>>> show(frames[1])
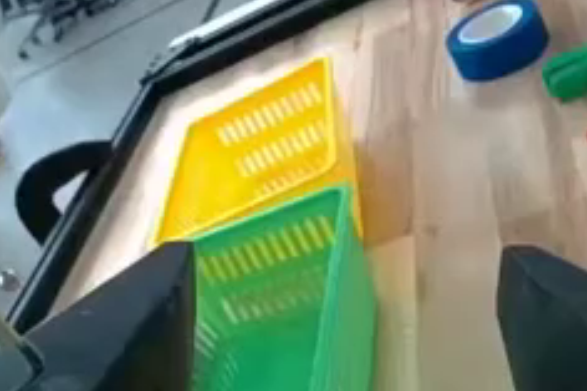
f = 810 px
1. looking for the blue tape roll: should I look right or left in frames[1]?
Right.
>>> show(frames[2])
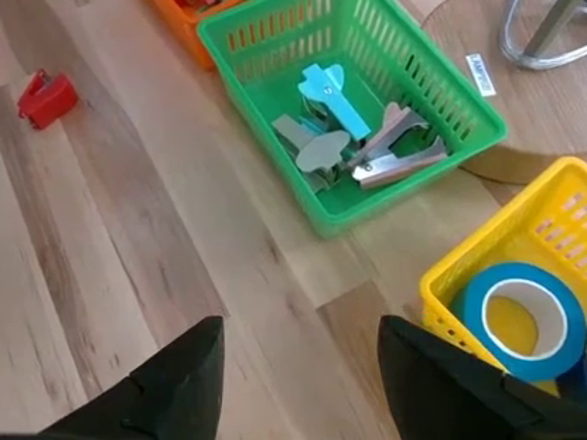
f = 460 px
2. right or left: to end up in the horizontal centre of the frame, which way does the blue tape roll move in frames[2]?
Left.
